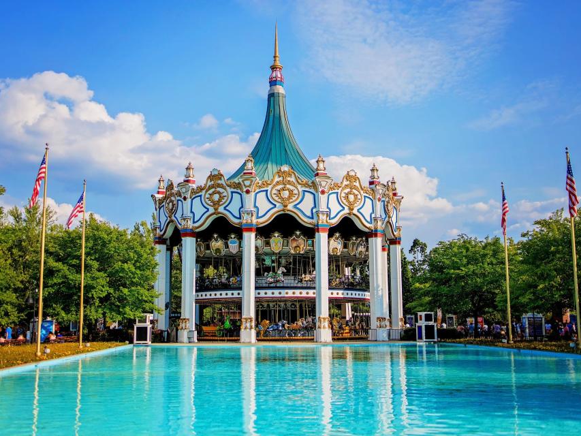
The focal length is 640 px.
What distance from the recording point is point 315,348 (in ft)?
127

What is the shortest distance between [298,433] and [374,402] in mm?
3577

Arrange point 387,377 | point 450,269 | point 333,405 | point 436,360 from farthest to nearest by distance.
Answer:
point 450,269
point 436,360
point 387,377
point 333,405

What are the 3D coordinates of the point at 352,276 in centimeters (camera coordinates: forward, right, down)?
(5554, 539, 507)

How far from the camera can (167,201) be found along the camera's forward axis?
178 feet

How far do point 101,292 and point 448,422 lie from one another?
3412 cm

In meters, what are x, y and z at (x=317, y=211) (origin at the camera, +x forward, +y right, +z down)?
(49.91, 2.13, -0.51)

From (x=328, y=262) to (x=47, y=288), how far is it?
82.3ft

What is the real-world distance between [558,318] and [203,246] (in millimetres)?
33495

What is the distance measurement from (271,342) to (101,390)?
3303cm

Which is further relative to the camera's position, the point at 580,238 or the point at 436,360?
the point at 580,238

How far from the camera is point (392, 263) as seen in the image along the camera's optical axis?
58777 mm

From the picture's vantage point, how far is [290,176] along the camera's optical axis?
50566 mm

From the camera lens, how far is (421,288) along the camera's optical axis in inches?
2694

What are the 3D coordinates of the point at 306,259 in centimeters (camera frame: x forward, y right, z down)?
(5543, 142, 358)

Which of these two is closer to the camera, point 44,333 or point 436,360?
point 436,360

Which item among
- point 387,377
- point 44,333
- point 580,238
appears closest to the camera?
point 387,377

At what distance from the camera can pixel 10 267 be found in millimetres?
51380

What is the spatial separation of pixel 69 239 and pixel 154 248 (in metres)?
10.8

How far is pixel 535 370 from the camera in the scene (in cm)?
2074

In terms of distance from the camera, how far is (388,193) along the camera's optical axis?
181ft

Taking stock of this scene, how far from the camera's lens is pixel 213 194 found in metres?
51.4

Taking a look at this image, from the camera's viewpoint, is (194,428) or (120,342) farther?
(120,342)
